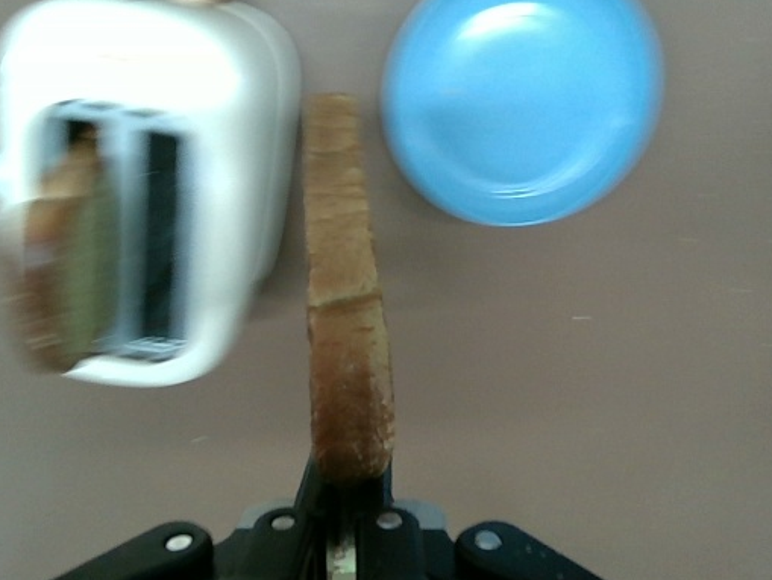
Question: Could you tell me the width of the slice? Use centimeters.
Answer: 1.6 centimetres

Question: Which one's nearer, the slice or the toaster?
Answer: The slice

